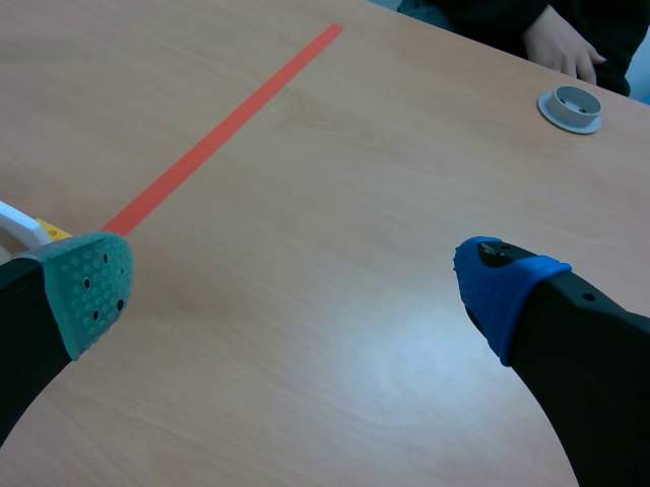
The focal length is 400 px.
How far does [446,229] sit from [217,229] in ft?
0.660

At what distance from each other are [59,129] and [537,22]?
2.130 ft

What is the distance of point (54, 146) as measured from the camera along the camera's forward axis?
35.6cm

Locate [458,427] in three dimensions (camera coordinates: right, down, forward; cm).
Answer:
(8.6, 12.6, 26.6)

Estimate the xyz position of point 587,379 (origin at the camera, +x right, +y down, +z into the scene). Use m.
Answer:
(0.046, 0.025, 0.070)

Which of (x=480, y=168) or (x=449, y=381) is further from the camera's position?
(x=480, y=168)

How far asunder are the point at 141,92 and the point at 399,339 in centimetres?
35.7

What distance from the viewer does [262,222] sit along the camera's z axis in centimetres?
33.9

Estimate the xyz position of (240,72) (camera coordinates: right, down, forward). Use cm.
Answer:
(-10.4, -19.3, 45.2)

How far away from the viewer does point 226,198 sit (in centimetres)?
34.9

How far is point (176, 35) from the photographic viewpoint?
477 millimetres

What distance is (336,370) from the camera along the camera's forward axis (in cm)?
27.7

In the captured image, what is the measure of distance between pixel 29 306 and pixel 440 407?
25.6 centimetres

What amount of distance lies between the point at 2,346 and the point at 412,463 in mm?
242

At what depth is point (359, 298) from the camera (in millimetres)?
311

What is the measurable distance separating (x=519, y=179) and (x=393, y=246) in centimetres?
17.5

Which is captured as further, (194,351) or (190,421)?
(194,351)

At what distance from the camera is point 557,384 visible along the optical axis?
0.078m

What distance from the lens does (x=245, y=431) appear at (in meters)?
0.248

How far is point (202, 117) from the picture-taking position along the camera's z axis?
1.322 feet

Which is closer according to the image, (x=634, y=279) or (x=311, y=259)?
(x=311, y=259)

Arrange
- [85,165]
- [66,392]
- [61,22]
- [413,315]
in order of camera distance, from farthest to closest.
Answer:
[61,22] → [85,165] → [413,315] → [66,392]

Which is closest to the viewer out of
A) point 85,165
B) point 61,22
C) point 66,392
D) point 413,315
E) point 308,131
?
point 66,392
